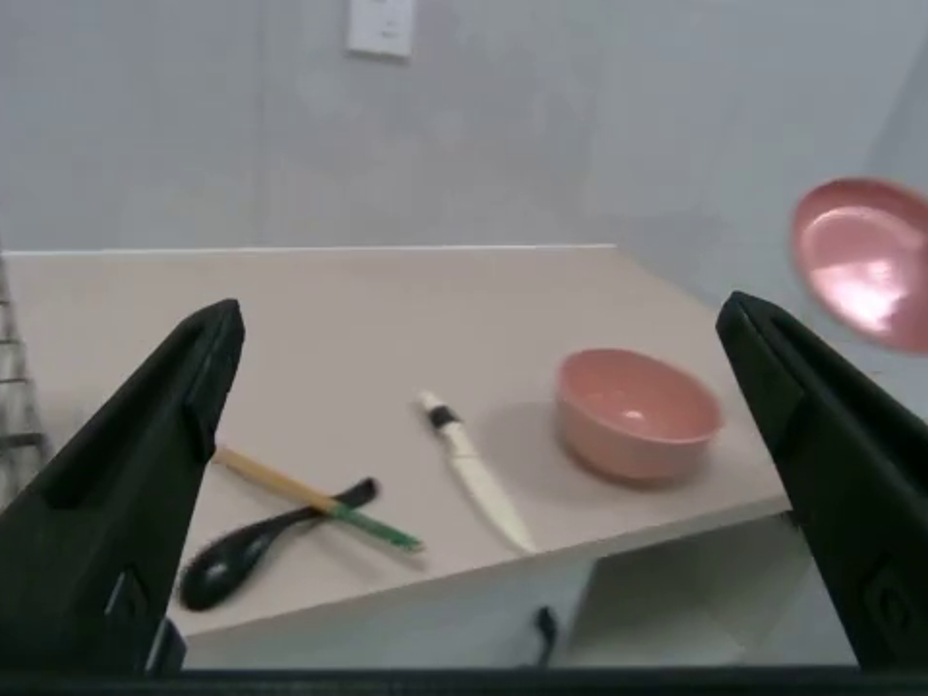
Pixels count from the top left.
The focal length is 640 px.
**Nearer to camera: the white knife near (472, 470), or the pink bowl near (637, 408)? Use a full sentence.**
Of the white knife near (472, 470) and the pink bowl near (637, 408), the one in front from the camera's view is the white knife.

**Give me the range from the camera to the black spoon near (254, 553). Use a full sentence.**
Relative to the camera, the black spoon near (254, 553) sits at a depth of 40.3 cm.

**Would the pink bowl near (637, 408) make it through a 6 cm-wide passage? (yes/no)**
no

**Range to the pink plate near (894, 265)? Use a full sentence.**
The camera sees the pink plate near (894, 265) at a depth of 51.4 cm.

